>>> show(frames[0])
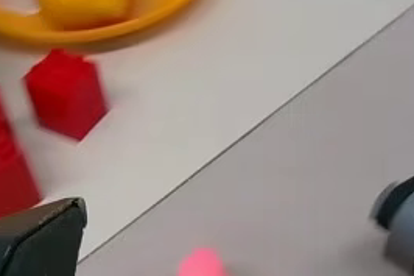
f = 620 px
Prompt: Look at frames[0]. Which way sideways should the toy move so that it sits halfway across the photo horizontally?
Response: Right

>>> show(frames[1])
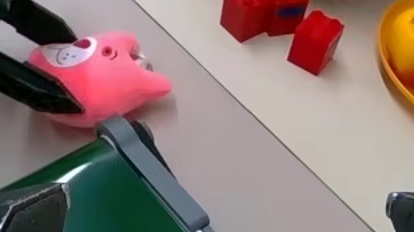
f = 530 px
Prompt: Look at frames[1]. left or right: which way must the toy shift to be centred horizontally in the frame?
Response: Left

